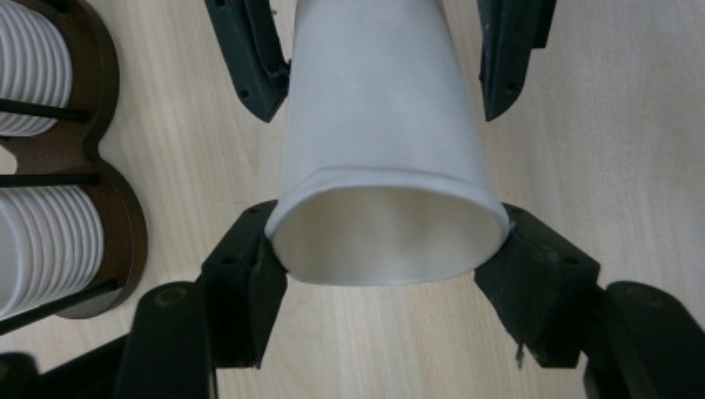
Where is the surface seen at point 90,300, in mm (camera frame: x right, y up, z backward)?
(-147, -56, -201)

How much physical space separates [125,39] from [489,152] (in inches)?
8.59

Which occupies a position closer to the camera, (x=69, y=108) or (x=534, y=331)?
(x=534, y=331)

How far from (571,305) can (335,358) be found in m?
0.16

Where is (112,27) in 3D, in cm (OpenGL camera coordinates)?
(-14.5, 10.4, -21.5)

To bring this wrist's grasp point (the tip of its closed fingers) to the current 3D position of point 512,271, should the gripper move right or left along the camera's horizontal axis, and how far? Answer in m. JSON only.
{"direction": "right", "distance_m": 0.025}

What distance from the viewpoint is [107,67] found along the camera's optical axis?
0.21 meters

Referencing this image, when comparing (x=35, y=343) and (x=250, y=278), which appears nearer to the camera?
(x=250, y=278)

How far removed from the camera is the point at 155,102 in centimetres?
21.3

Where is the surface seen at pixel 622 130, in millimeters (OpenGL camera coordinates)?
(120, 31, -159)

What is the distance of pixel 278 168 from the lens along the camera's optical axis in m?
0.20

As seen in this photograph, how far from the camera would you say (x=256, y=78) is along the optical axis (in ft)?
0.37

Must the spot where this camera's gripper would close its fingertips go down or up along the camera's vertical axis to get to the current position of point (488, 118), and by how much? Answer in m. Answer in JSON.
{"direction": "up", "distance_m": 0.032}

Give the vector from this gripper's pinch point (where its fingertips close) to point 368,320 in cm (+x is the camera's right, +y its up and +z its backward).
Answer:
(-0.1, -5.7, -8.1)

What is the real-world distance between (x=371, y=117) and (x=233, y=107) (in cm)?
16.0

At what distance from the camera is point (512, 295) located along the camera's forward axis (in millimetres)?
79

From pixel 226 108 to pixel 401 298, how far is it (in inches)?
5.57

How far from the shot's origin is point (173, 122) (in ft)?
0.69

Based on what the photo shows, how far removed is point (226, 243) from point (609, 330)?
7.3 cm

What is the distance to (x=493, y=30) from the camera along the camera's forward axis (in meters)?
0.09

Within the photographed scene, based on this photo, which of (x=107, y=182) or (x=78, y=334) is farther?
(x=78, y=334)

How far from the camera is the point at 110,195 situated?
8.39 inches

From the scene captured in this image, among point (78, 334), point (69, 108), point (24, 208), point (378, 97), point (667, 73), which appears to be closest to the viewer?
point (378, 97)

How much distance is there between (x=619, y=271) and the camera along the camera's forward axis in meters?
0.16

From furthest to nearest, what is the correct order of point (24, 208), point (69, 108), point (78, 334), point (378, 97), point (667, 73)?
point (78, 334)
point (69, 108)
point (24, 208)
point (667, 73)
point (378, 97)

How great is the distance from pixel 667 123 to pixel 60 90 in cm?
31.1

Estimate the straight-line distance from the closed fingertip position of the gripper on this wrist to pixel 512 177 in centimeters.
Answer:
9.0
